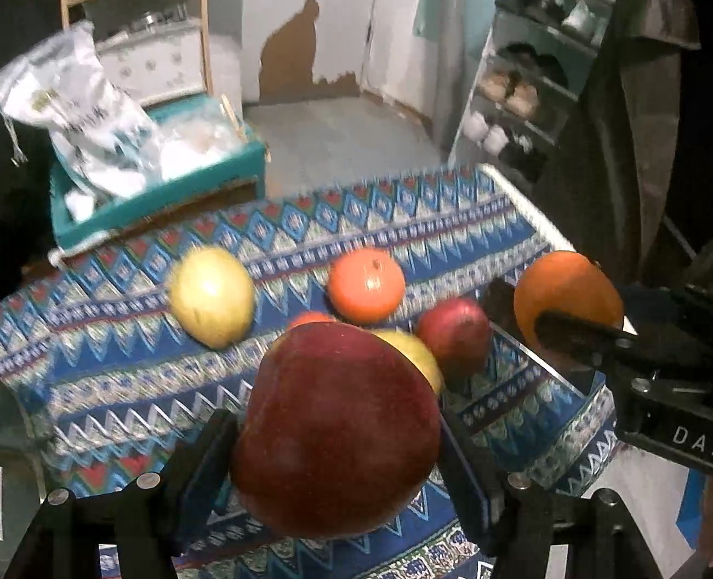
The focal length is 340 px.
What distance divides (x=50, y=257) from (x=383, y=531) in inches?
21.11

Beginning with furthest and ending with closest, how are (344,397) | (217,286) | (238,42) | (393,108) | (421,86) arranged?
1. (393,108)
2. (421,86)
3. (238,42)
4. (217,286)
5. (344,397)

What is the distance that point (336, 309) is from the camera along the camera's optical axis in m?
0.31

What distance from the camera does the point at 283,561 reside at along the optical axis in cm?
16.0

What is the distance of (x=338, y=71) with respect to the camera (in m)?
1.52

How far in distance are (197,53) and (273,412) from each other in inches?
29.02

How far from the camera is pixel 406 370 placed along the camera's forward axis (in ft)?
0.31

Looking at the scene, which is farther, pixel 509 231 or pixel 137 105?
pixel 137 105

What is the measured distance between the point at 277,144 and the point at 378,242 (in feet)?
3.34

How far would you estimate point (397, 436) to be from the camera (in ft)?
0.26

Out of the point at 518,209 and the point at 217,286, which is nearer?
the point at 217,286

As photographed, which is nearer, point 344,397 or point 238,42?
point 344,397

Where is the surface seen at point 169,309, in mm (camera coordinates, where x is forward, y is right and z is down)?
(263, -163, 14)

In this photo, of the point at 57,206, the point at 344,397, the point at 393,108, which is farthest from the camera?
the point at 393,108

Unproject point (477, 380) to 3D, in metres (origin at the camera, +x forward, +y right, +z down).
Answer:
(0.283, 0.111, 0.080)

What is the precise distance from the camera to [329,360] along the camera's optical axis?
0.09 metres

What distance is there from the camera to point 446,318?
255mm

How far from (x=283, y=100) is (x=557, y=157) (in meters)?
1.36

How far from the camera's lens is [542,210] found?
73.4 centimetres

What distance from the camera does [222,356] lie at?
25.1 centimetres

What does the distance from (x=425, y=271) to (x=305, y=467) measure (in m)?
0.30

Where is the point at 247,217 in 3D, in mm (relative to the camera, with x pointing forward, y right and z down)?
(328, -110, -75)

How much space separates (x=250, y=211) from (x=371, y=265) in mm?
149
